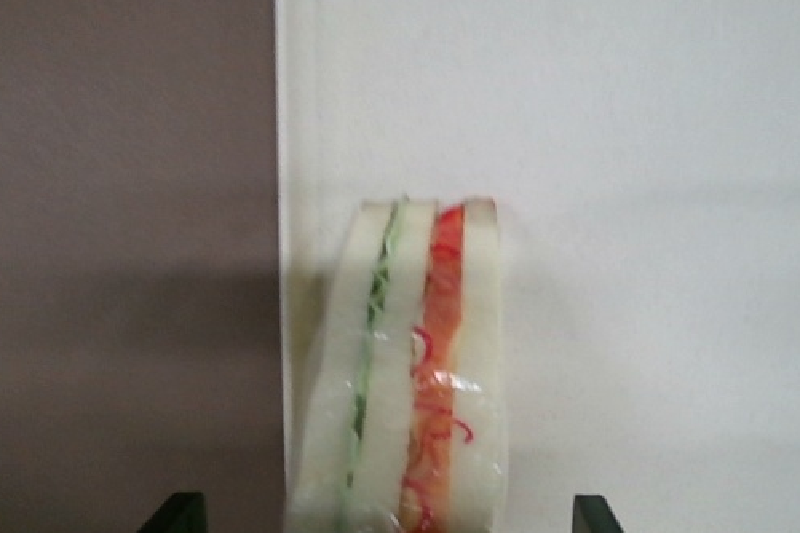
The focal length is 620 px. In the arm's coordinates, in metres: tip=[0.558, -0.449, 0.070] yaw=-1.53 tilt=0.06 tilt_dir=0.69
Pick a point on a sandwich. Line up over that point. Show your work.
Sandwich: pixel (404, 438)
Spot straight below the gripper: (394, 501)
Gap right in the image ≈ 0.004 m
Gap up in the image ≈ 0.019 m
Image right, in the arm's axes = (cos(yaw), sin(yaw)) = (cos(-1.53), sin(-1.53)) = (0.041, -0.999)
Image up, in the arm's axes = (-sin(yaw), cos(yaw)) = (0.999, 0.041)
Move = gap right * image right + gap up * image up = 0.004 * (0.041, -0.999) + 0.019 * (0.999, 0.041) = (0.019, -0.003) m
Target = tip + move = (0.558, -0.449) + (0.019, -0.003) = (0.577, -0.452) m
Length of the move = sqrt(0.019^2 + (-0.003)^2) = 0.019 m
Lined up to begin with (within 0.02 m)? 0.019 < 0.02, so yes
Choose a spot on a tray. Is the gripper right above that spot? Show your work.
Tray: pixel (692, 233)
Spot straight below the gripper: (394, 501)
Gap right in the image ≈ 0.099 m
Gap up in the image ≈ 0.069 m
Image right, in the arm's axes = (cos(yaw), sin(yaw)) = (cos(-1.53), sin(-1.53)) = (0.041, -0.999)
Image up, in the arm's axes = (-sin(yaw), cos(yaw)) = (0.999, 0.041)
Move = gap right * image right + gap up * image up = 0.099 * (0.041, -0.999) + 0.069 * (0.999, 0.041) = (0.073, -0.096) m
Target = tip + move = (0.558, -0.449) + (0.073, -0.096) = (0.631, -0.545) m
Length of the move = sqrt(0.073^2 + (-0.096)^2) = 0.121 m
Lined up (within 0.02 m)? 0.121 >= 0.02, so no
